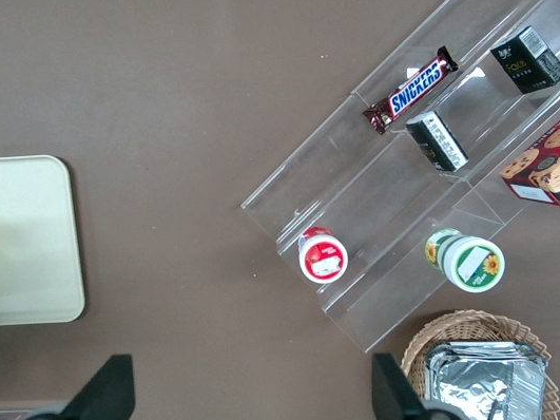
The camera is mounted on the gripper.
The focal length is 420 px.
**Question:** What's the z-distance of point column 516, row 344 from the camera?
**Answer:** 598 millimetres

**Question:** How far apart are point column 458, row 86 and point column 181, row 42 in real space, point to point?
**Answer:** 375 millimetres

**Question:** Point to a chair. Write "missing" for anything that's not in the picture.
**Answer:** missing

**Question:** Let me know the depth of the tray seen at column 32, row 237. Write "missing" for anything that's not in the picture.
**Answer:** 631 millimetres

